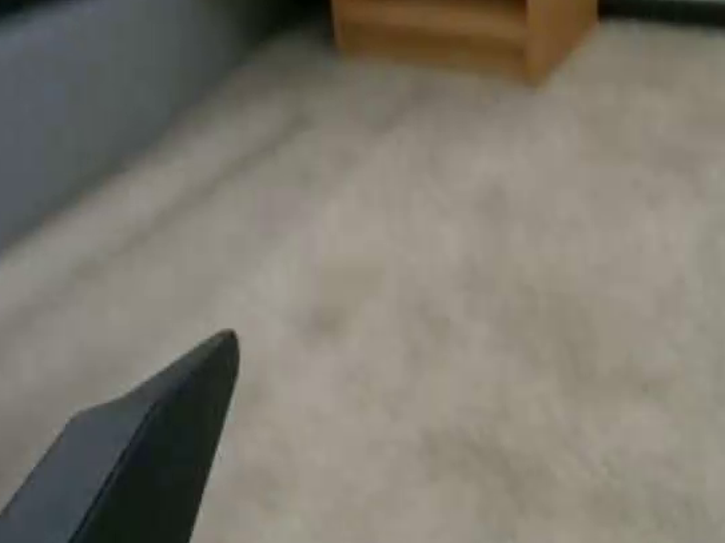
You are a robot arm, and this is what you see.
Please tell me the depth of the surface at (657, 76) as seen from the camera. Use centimetres. Say it as you would aloud.
Ninety-nine centimetres
Does the surface at (536, 144) appear closer to the camera than the surface at (484, 91) in this picture?
Yep
In this photo, does the surface at (419, 422) lie less than 20 centimetres from the point the shot was taken from?
Nope
How far back from the lens is the surface at (446, 342)? Use centimetres. Say it as you would aloud.
Sixty centimetres
